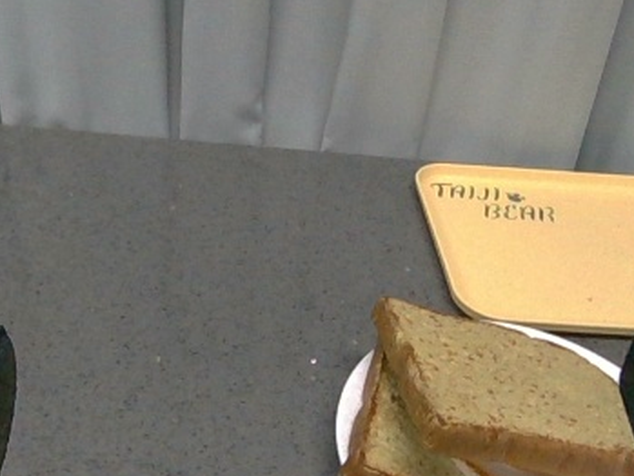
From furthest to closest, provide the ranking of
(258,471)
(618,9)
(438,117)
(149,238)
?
(438,117) > (618,9) > (149,238) > (258,471)

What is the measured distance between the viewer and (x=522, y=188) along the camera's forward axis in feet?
2.373

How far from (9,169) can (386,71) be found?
364 mm

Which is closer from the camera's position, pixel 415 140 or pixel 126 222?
pixel 126 222

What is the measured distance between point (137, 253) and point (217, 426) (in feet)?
0.614

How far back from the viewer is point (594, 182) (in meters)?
0.746

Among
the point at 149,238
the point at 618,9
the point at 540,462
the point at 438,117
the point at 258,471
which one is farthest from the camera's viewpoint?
the point at 438,117

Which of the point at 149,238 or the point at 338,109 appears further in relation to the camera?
the point at 338,109

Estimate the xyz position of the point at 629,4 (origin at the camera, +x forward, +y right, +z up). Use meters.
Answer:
(0.682, 0.283, 0.213)

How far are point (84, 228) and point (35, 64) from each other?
0.207 meters

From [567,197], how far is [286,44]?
30.6 cm

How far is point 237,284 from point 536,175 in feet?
1.145

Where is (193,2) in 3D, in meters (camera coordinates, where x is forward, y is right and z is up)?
(0.634, -0.110, 0.210)

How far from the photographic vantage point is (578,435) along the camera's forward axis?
36.6 centimetres

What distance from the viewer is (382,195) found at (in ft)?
2.249

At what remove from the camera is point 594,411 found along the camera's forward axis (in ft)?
1.293

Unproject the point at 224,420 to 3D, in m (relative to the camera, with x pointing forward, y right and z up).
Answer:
(0.431, -0.056, -0.108)

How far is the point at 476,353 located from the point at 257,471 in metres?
0.137

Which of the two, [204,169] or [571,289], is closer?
[571,289]

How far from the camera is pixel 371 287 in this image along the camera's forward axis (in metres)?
0.561

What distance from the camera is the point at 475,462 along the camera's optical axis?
380mm

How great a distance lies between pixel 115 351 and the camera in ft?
1.537

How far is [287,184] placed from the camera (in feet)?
2.241
